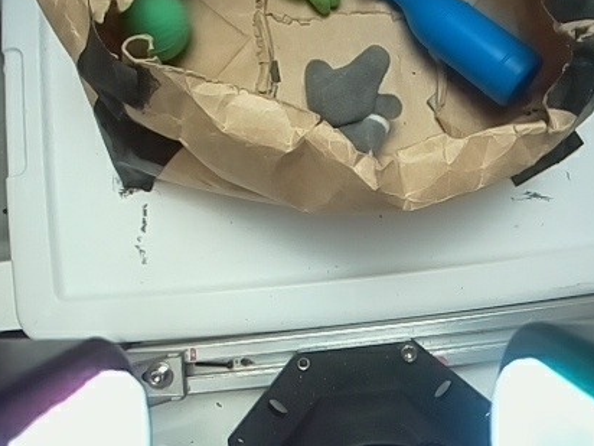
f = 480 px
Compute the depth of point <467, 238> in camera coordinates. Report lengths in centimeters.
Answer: about 29.1 cm
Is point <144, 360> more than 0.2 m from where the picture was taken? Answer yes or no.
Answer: yes
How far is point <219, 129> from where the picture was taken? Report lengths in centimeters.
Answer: about 18.3 cm
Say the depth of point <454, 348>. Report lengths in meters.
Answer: about 0.289 m
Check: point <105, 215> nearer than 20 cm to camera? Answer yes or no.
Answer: no
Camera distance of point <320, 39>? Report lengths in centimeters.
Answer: about 28.9 cm
